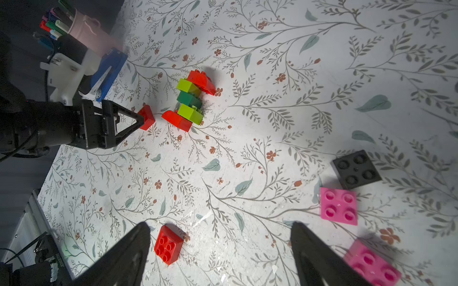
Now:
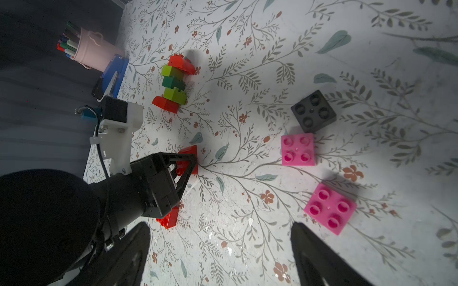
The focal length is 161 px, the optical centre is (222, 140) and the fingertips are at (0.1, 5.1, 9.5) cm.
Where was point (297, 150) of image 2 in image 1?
[339, 206]
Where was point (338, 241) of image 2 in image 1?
out of view
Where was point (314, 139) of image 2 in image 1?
[354, 196]
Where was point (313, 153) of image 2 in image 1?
[355, 211]
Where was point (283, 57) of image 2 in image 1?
[320, 104]
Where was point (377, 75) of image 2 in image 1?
[415, 146]
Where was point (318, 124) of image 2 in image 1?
[361, 183]
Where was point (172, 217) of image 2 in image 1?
[175, 251]
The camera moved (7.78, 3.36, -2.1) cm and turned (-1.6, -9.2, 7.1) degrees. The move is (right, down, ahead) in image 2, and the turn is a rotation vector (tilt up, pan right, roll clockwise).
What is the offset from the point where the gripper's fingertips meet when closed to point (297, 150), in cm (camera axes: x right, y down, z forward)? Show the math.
Match in image 1: (339, 206)
Lens distortion: small
With the camera's turn undone = (339, 206) rotated by (1.6, 9.2, -7.1) degrees = (391, 192)
Disparity in x = 391 - 297 = 94 px
Pixels from centre = 391 - 222 = 169 px
Depth = (focal length * move right - pixels from centre * move ahead) / disparity = (161 * 7.78 - 169 * (-2.1)) / 94 = (1252.58 - (-354.9)) / 94 = 1607.48 / 94 = 17.1 cm
Right of the camera: about 8.0 cm
Down from the camera: about 0.9 cm
Offset = (right, down, depth) - fingertips = (8.0, 0.9, 17.1) - (0.1, 5.1, 9.5) = (7.9, -4.2, 7.6) cm
If I closed now, would that point be between the fingertips? no
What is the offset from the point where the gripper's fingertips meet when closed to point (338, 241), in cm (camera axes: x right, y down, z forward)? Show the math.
Match in image 1: out of view, so can't triangulate
Depth: about 15.7 cm
Right of the camera: about 11.4 cm
Down from the camera: about 9.2 cm
Offset = (right, down, depth) - fingertips = (11.4, 9.2, 15.7) - (0.1, 5.1, 9.5) = (11.3, 4.1, 6.2) cm
If I closed now, would that point be between the fingertips? no
